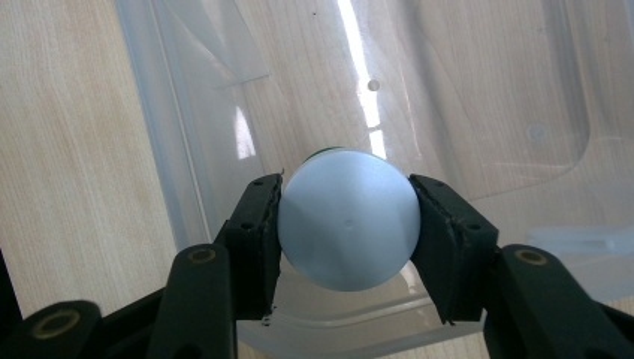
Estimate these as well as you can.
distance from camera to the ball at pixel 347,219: 8.7 cm
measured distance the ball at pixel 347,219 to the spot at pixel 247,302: 3.2 cm
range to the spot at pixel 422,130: 17.3 cm
